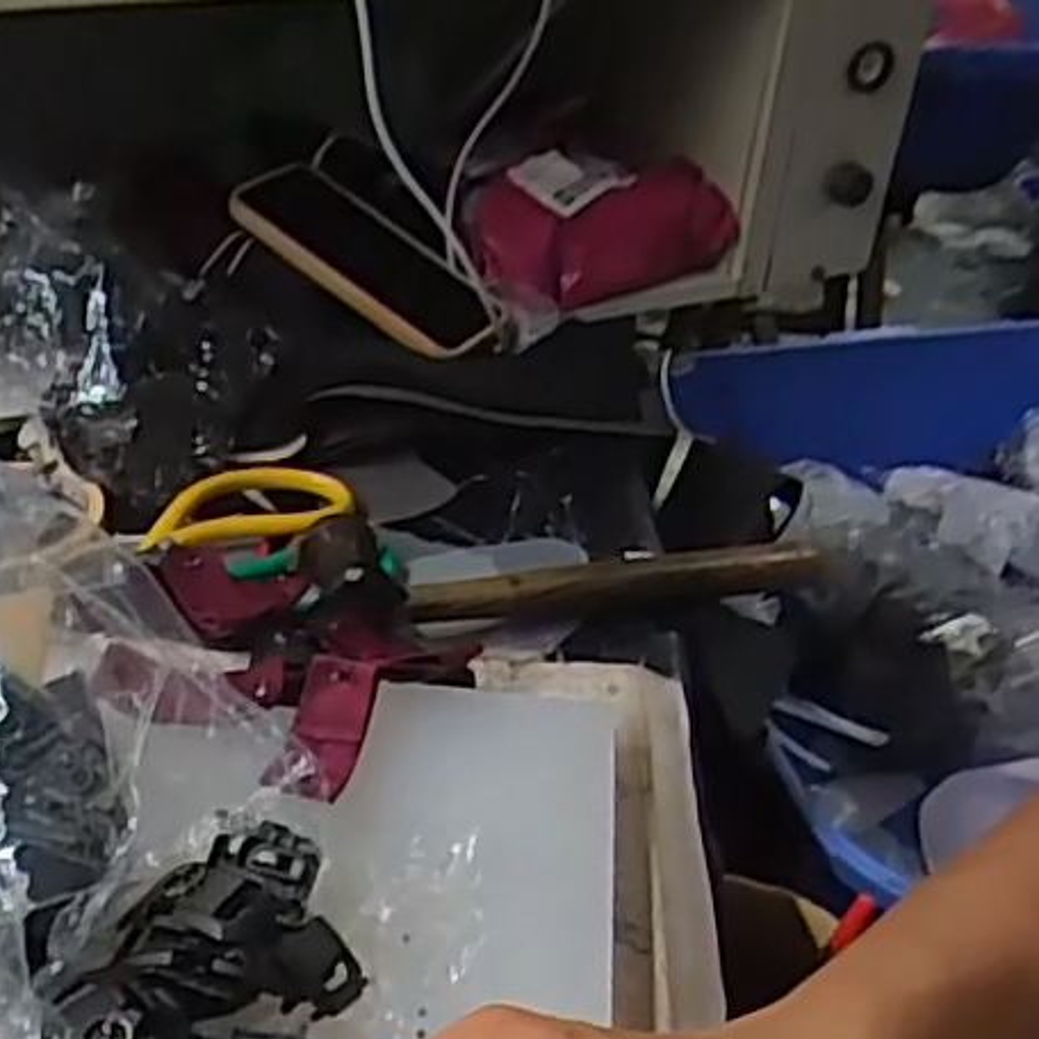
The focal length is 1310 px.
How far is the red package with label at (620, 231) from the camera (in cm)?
81.1
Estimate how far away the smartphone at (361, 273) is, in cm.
74.8
